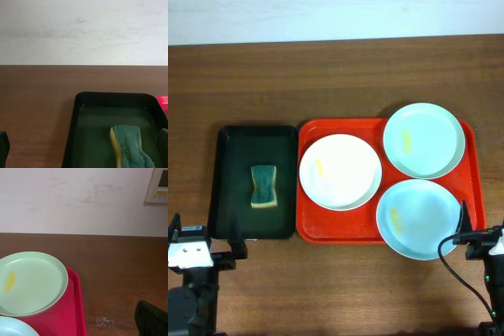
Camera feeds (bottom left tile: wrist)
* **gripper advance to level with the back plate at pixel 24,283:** 20.9 centimetres.
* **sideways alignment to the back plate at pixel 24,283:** 8.7 centimetres left.
